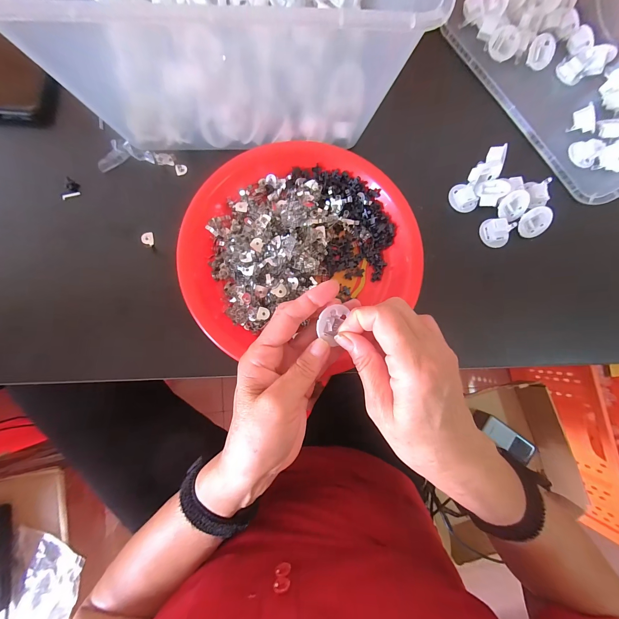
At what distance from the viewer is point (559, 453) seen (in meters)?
0.62

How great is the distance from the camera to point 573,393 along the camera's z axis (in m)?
0.83

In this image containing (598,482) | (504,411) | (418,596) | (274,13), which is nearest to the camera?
(418,596)

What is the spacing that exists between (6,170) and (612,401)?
1721 mm

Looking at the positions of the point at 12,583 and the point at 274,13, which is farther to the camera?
the point at 12,583

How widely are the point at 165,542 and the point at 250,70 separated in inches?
16.83

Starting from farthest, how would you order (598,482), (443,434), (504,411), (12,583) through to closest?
(598,482) → (504,411) → (12,583) → (443,434)

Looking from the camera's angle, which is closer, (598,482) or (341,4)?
(341,4)

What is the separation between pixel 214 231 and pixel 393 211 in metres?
0.18

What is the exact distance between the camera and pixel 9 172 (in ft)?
0.99

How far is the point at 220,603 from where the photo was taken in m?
0.20

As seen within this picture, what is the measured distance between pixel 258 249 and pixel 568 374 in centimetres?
103.4

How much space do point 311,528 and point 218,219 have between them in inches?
12.11

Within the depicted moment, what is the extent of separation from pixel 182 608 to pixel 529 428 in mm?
790

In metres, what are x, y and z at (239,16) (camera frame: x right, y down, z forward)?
(-0.065, -0.275, 0.260)

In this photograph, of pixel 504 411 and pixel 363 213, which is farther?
pixel 504 411

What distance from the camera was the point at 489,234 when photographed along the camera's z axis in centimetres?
30.4

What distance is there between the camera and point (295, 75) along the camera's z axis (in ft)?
0.91

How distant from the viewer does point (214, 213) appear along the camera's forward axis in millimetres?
279

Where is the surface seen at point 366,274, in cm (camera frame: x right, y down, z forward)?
(6.0, -3.6, 29.3)

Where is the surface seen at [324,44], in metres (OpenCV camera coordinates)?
(0.015, -0.256, 0.268)

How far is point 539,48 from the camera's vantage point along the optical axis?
325 millimetres

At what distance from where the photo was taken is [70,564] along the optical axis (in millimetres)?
455
